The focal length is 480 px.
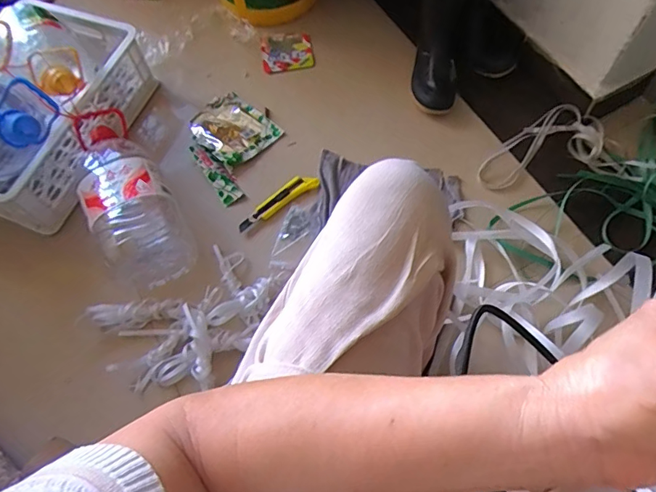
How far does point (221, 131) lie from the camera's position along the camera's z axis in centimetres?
105.1

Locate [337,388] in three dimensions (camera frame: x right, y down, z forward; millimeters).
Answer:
(5, 76, 253)

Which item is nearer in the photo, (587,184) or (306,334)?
(306,334)

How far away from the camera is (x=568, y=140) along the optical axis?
959 millimetres

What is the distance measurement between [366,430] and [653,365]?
0.125 m

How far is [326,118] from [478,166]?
35.0cm

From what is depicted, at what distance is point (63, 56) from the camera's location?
0.865 meters

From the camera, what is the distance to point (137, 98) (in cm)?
109.3

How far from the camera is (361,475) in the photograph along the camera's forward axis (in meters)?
0.233

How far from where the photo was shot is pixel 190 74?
114.9 centimetres

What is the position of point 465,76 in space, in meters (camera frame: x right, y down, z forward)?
(0.311, -0.382, 1.072)

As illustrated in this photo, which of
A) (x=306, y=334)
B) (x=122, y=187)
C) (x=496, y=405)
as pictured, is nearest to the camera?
(x=496, y=405)

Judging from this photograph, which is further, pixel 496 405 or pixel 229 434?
pixel 229 434

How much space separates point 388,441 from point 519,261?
0.733 meters

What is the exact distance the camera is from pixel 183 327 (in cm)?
84.1

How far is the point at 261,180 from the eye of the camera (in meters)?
1.014

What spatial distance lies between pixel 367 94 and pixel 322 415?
3.099ft

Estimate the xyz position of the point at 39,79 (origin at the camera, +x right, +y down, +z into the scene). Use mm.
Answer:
(-539, -312, 889)

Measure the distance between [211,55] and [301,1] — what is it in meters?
0.252

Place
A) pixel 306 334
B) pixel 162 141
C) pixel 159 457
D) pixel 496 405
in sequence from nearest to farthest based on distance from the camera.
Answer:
pixel 496 405 < pixel 159 457 < pixel 306 334 < pixel 162 141

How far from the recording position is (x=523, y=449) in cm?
20.7

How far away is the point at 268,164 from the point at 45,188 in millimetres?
453

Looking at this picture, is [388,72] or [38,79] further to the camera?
[388,72]
